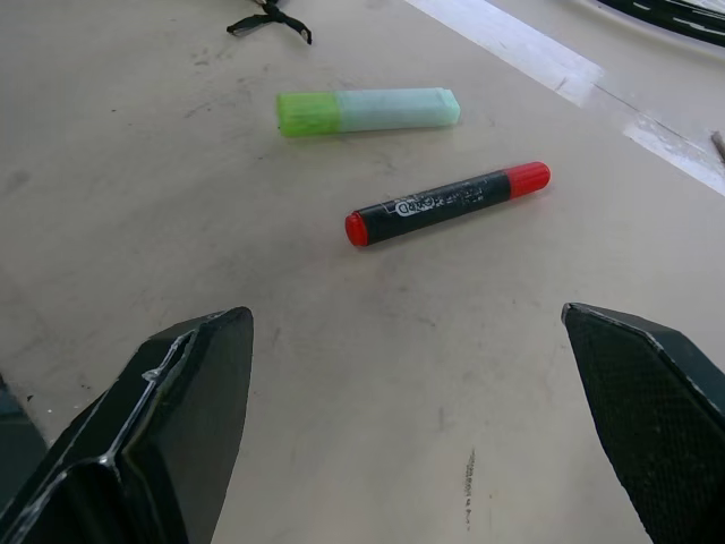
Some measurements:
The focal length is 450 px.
1. distance from camera to the marker located at column 448, row 203? Use a full sentence.
From where the picture was taken, the marker located at column 448, row 203 is about 20.6cm away.
2. Estimate the real-world distance between the marker located at column 448, row 203 and the surface at column 53, row 280. Use a full sentence.
The vector from the marker located at column 448, row 203 to the surface at column 53, row 280 has a length of 17.0cm.
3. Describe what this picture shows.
A black two-fingered gripper is over a pale, scuffed surface where a black marker with red ends and a green and pale blue highlighter-like pen are lying.
4. what depth is the surface at column 296, row 76 at
Use a full sentence.
Looking through the camera, the surface at column 296, row 76 is about 25.0cm away.
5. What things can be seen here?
Two pens or markers, a knotted black cord, white tape strips, black gripper fingers, part of a black curved object
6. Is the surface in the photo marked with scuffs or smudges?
Yes, the surface has scuffs and smudges on it.
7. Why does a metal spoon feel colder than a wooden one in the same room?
Metal conducts heat away from your hand faster than wood does.
